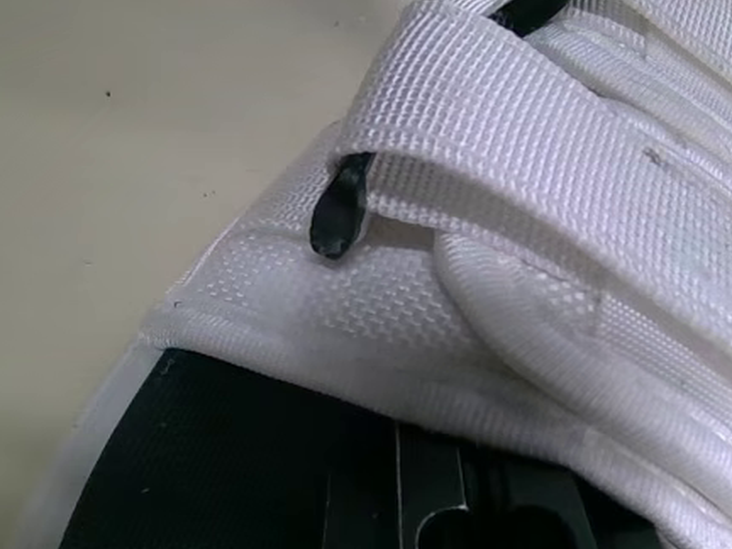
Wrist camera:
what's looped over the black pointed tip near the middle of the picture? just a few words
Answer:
a white fabric strap
ok so pixel 390,312 and pixel 90,346, which one is further away from the camera in this shot
Answer:
Pixel 90,346.
Tell me the distance between the camera and the white straps seen at 615,180. (Unit: millimetres) Roughly is fine. Write numbers in words.
Answer:
Seventy-three millimetres.
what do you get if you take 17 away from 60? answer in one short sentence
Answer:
60 minus 17 is 43.
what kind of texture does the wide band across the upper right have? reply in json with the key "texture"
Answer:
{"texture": "woven"}
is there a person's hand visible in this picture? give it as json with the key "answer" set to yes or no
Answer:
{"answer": "no"}
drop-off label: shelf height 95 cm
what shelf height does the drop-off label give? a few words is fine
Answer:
95 cm
